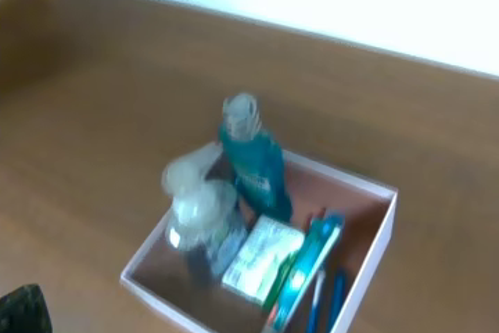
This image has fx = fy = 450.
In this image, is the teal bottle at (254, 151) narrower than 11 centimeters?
yes
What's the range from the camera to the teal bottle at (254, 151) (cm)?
approx. 42.7 centimeters
